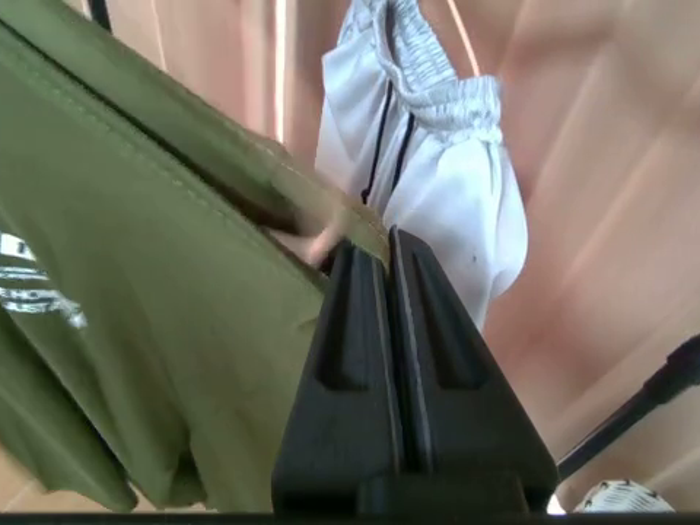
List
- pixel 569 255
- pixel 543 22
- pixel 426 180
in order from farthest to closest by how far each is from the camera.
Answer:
pixel 569 255
pixel 543 22
pixel 426 180

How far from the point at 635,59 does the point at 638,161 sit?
11.9 centimetres

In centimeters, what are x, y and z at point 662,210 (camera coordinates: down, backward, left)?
(-6.2, -56.8, -37.6)

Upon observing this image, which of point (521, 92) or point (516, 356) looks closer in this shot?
point (521, 92)

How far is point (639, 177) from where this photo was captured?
1.810 ft

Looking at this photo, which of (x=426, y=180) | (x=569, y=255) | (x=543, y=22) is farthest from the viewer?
(x=569, y=255)

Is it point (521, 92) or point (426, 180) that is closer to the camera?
point (426, 180)

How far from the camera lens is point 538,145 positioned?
22.76 inches

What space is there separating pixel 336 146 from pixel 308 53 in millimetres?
148

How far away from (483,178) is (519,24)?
10.79 inches

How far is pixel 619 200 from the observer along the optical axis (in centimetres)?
58.3

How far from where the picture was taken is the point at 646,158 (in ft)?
1.748

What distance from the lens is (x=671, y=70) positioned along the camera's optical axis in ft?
1.523

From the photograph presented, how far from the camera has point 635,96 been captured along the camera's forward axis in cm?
49.6

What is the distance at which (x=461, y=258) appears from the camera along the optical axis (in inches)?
11.99

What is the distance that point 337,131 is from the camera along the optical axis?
571 millimetres

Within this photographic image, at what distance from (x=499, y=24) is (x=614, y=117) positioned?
0.543 ft

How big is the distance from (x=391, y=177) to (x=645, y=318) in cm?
50.4

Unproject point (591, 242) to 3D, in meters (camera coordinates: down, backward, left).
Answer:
(-0.026, -0.641, -0.326)

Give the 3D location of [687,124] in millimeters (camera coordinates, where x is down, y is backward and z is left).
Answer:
(-143, -491, -351)

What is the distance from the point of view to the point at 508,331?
2.752ft

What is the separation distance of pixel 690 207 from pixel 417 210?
0.412 meters

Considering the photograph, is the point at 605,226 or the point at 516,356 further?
the point at 516,356
